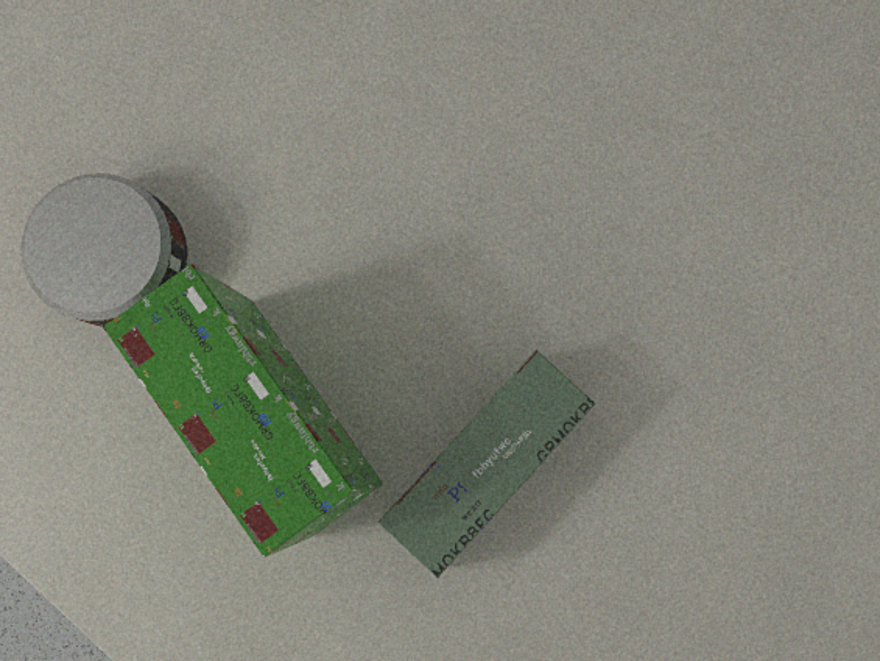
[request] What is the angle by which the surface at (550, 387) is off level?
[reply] 0°
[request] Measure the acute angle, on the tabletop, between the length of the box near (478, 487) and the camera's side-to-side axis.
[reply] 47°
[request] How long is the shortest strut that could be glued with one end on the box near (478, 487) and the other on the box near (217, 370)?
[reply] 1.4 cm
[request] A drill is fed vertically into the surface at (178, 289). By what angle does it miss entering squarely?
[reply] 0°
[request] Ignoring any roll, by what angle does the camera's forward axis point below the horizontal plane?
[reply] 81°
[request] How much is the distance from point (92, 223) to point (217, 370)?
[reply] 14.7 cm
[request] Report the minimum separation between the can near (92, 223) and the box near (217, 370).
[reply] 2.6 cm
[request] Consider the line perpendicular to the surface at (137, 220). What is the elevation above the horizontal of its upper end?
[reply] 90°
